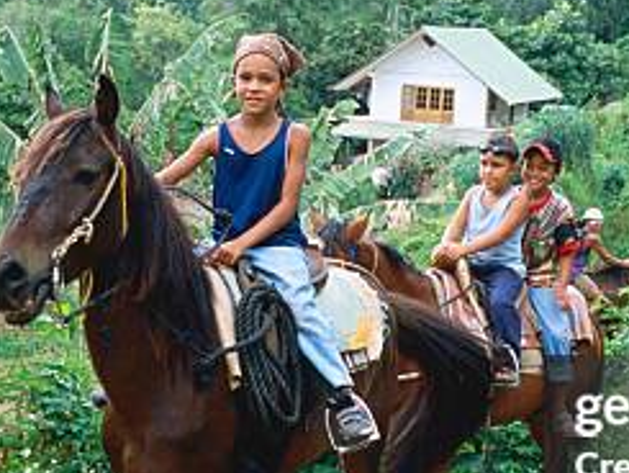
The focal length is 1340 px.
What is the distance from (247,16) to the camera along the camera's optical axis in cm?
4379

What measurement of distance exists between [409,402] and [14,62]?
29.8 ft

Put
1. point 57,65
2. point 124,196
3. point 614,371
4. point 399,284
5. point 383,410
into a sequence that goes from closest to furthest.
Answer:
point 124,196, point 383,410, point 399,284, point 614,371, point 57,65

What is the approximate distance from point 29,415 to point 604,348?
15.1 ft

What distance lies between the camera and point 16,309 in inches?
167

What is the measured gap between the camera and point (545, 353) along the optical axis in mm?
8146

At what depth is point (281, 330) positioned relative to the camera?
5.50 meters

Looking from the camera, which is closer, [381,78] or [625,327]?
[625,327]

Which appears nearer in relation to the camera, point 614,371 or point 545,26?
point 614,371

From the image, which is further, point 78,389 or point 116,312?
point 78,389

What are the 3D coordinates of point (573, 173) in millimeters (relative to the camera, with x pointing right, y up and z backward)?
(3887, 945, -19949)

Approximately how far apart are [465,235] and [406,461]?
1.59 meters

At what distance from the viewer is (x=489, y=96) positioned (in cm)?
3939

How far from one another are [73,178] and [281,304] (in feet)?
4.09

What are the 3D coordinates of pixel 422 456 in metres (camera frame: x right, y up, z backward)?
(0.57, -1.16, -7.04)

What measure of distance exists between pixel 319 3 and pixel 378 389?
1626 inches

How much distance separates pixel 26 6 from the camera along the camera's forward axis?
144 ft

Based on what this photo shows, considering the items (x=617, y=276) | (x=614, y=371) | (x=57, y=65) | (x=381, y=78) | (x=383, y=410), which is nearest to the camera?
(x=383, y=410)

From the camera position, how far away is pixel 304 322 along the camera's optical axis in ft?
18.3

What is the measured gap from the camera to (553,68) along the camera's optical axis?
43.4 meters

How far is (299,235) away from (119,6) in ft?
173

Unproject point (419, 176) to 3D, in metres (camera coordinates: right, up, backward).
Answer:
(2.29, 1.31, -29.15)

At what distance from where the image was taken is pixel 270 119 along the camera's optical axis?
5550mm
